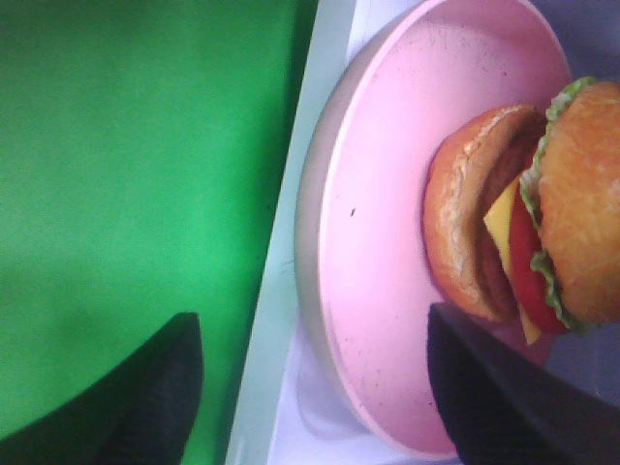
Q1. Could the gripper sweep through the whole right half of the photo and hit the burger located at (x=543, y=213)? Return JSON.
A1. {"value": "yes"}

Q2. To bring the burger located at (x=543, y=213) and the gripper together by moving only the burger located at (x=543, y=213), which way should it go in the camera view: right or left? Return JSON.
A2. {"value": "left"}

